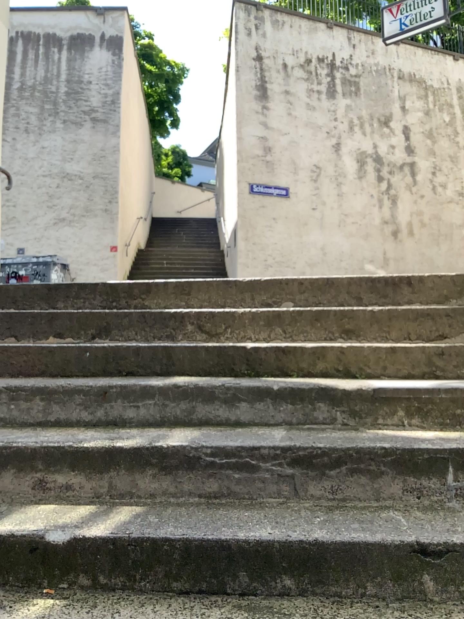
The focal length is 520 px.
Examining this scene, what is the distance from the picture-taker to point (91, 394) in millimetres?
2000

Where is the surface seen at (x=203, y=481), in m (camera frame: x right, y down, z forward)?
(-0.09, 0.54, 1.63)

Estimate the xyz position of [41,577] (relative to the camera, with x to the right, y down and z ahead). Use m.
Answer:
(-0.50, 0.70, 1.35)

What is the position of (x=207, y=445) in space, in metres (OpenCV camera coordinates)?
(-0.08, 0.44, 1.65)

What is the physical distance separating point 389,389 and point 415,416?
0.42 feet

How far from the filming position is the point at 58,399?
79.1 inches

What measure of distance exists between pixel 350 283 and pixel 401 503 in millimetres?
1382

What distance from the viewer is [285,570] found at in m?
1.32

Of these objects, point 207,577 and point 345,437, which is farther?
point 345,437

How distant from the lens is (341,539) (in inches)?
52.0

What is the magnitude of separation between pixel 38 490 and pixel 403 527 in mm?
1097

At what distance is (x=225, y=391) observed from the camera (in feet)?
6.45

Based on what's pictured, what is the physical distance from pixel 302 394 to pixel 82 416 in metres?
0.83

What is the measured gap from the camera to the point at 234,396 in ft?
6.44

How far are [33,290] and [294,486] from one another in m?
1.92

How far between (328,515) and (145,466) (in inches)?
23.2

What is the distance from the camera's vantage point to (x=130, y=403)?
1974 millimetres

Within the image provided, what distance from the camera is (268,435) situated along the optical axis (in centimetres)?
175

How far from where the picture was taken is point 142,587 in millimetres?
1333
